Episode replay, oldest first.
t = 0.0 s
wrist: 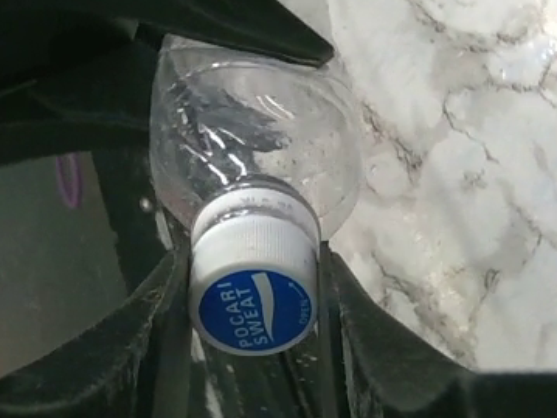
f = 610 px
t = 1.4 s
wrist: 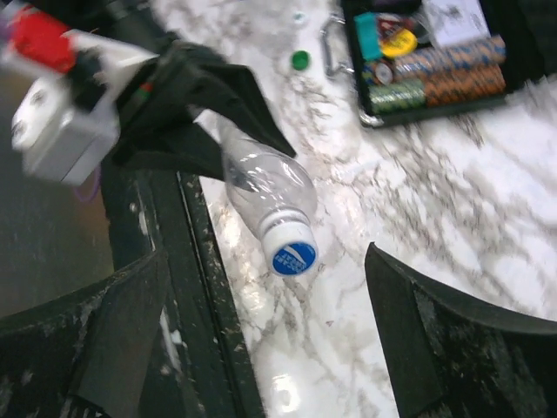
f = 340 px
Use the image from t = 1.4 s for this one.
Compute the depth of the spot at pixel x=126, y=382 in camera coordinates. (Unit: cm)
Depth: 10.7 cm.
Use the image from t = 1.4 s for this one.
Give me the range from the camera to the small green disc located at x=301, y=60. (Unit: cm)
I'd estimate 53.6 cm.
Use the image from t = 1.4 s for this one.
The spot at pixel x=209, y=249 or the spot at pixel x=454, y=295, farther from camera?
the spot at pixel x=209, y=249
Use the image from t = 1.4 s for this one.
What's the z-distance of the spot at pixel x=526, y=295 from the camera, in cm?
Approximately 38.4 cm.
